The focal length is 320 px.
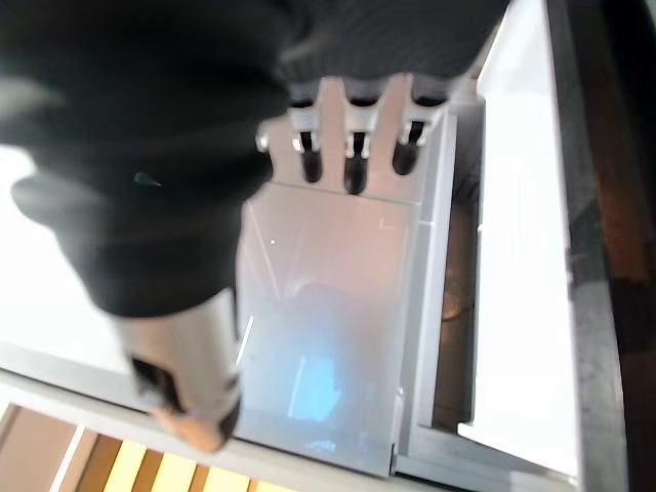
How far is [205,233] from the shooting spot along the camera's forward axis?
0.064 metres

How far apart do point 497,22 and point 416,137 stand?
0.094 meters

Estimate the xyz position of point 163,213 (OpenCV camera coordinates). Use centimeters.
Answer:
(-2.7, -0.9, 5.9)

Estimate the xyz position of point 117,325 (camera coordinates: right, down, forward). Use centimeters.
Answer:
(-4.2, 1.4, 6.9)

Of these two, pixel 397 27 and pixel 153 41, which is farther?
pixel 397 27

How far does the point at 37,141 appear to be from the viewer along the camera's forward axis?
0.050 metres

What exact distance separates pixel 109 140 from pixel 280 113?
31 millimetres

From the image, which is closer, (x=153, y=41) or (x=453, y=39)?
(x=153, y=41)

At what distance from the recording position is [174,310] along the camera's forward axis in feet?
0.224

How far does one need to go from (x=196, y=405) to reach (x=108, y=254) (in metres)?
0.043

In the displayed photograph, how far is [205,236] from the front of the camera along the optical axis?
64mm

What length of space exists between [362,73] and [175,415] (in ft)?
0.315

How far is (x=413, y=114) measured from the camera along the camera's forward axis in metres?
0.148

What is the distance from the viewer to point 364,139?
0.584 feet

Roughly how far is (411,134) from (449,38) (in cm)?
9.3

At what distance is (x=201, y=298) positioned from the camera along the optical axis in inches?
2.75

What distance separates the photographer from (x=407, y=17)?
0.067 meters

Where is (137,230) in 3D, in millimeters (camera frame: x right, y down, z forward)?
(-32, -6, 59)

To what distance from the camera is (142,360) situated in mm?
72
